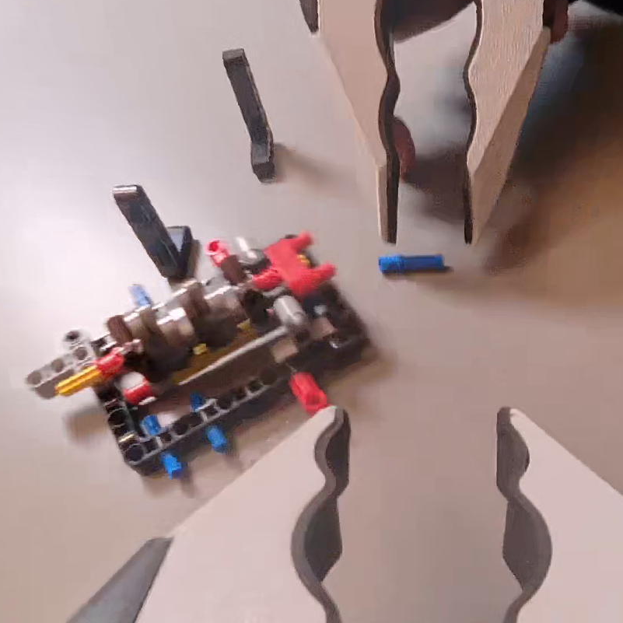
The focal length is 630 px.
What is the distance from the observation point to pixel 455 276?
0.769 ft

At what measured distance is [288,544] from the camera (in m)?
0.089

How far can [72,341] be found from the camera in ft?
0.766

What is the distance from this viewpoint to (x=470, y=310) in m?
0.223

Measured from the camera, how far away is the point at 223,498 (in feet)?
0.336

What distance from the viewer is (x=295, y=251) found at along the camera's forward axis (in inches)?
8.95
